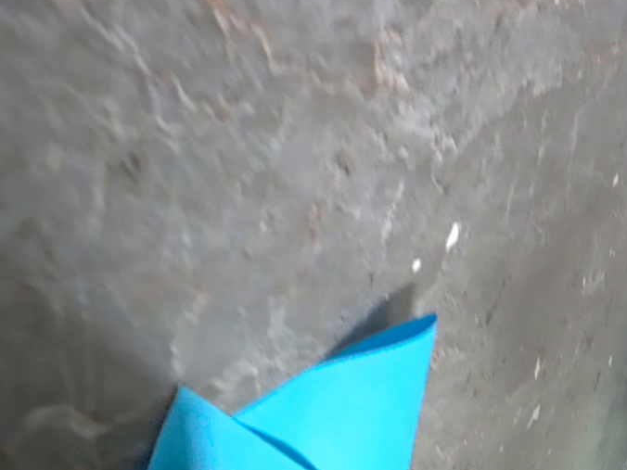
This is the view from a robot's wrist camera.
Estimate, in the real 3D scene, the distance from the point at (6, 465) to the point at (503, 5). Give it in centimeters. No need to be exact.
It comes to 13 cm.
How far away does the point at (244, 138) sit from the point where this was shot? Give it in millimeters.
Depth: 89 mm.
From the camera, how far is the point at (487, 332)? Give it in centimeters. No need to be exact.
I'd estimate 20 cm.
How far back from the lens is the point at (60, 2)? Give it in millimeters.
Roughly 60 mm from the viewpoint.
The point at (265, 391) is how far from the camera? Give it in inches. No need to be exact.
Its depth is about 4 in.
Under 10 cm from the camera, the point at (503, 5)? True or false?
False.
